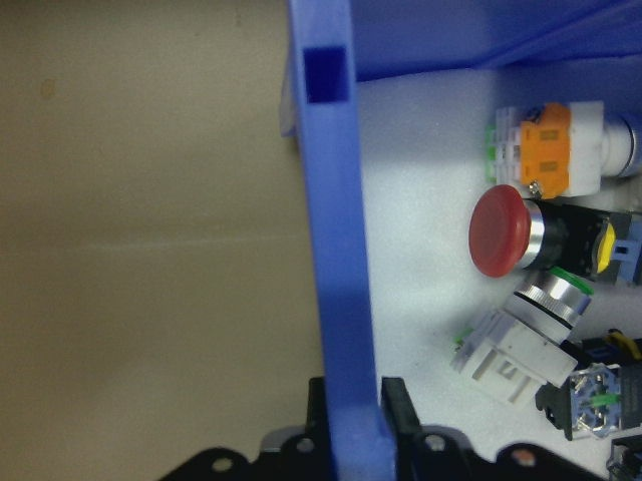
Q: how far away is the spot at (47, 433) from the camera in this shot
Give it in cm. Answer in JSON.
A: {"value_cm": 24.4}
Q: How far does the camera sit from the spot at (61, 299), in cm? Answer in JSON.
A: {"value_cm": 23.0}
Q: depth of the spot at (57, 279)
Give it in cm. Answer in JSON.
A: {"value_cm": 22.8}
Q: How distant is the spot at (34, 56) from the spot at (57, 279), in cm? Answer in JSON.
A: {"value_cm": 10.4}
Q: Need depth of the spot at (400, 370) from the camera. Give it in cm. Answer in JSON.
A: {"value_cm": 23.2}
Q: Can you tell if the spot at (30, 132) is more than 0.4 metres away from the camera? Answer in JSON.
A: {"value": false}
